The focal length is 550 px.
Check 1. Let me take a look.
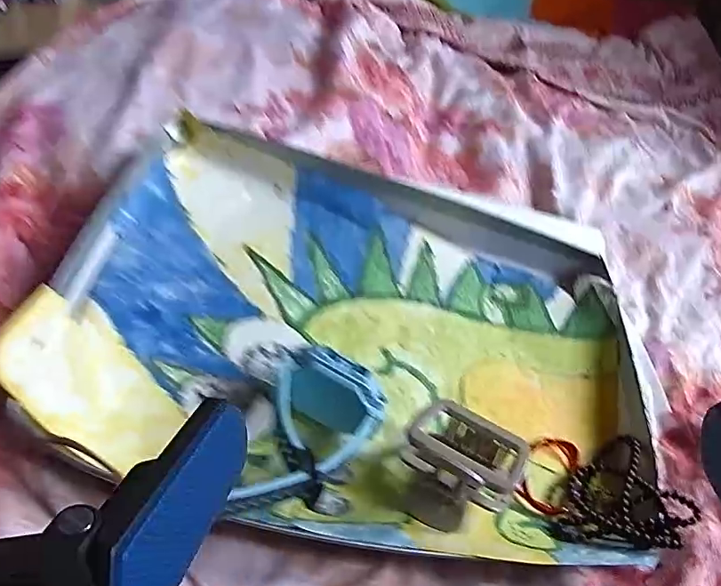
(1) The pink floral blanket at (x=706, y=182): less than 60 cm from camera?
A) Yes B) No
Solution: B) No
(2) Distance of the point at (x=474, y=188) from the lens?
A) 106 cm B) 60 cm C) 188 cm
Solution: B) 60 cm
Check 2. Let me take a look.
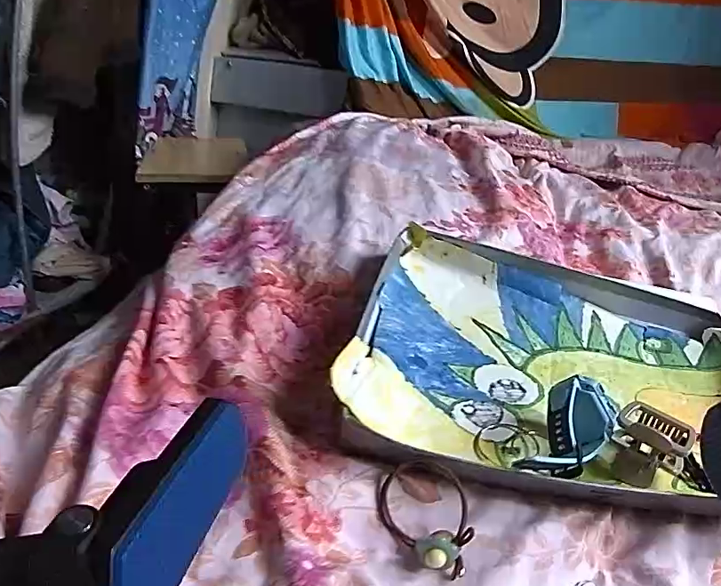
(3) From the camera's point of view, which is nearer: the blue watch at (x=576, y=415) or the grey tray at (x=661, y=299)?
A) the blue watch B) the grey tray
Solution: A) the blue watch
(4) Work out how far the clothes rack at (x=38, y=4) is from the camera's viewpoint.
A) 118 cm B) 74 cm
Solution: B) 74 cm
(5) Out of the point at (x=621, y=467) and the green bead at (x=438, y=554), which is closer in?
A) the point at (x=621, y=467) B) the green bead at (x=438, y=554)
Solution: B) the green bead at (x=438, y=554)
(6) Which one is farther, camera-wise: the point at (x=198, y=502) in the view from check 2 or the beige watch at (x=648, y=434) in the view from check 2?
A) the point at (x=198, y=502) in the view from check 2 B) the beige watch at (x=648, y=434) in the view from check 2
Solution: B) the beige watch at (x=648, y=434) in the view from check 2
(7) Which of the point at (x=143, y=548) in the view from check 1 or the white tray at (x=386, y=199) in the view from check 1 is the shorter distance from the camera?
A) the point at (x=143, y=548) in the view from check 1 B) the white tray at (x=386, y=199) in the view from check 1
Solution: A) the point at (x=143, y=548) in the view from check 1
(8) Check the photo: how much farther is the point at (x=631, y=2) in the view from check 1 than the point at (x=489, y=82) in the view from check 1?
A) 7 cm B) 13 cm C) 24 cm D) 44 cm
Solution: D) 44 cm
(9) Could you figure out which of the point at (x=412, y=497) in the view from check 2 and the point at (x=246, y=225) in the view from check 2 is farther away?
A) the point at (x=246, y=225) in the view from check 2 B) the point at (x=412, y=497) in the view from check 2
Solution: A) the point at (x=246, y=225) in the view from check 2
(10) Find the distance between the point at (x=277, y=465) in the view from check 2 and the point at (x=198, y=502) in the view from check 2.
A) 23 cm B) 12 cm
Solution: A) 23 cm
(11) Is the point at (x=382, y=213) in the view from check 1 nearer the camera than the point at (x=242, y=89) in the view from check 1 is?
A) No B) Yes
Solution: B) Yes
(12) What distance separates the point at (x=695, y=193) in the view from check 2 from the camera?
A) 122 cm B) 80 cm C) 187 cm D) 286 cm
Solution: A) 122 cm
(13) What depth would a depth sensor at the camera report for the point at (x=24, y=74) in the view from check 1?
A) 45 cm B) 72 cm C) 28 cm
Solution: A) 45 cm
